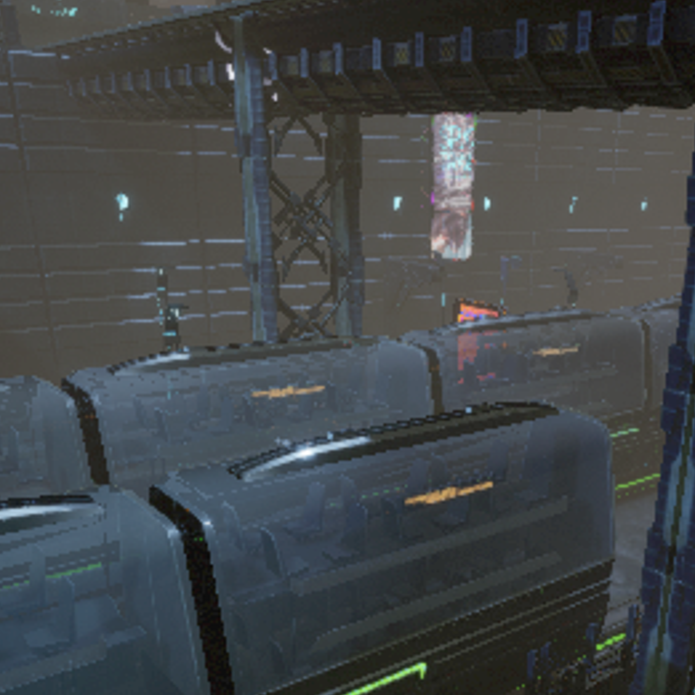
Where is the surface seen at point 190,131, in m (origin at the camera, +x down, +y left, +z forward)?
(-7.59, 5.50, 35.75)

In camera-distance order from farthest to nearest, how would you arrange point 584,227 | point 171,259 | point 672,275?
point 672,275, point 584,227, point 171,259

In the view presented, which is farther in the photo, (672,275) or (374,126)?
(672,275)

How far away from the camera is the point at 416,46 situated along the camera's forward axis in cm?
1673

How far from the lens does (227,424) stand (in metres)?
19.1

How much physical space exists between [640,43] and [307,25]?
855cm

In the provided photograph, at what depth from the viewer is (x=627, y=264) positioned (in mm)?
50331

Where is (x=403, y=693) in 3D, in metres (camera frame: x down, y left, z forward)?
(5.64, -0.88, 13.17)

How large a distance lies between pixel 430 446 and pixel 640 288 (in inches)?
1347

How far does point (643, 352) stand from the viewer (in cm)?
2576

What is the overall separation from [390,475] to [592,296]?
105 ft

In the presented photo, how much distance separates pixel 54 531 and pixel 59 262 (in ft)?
53.6

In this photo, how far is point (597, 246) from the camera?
49.0 metres

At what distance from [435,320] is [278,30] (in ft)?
79.8

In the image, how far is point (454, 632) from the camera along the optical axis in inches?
534

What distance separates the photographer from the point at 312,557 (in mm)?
13833

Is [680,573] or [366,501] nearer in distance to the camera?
[680,573]

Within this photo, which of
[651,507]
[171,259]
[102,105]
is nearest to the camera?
[651,507]

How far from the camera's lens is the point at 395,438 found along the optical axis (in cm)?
1362

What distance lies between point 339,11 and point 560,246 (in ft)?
102

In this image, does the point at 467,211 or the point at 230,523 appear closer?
the point at 230,523

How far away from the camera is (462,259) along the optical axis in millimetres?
41915

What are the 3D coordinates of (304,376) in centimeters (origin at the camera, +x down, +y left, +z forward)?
(84, 92, 2149)
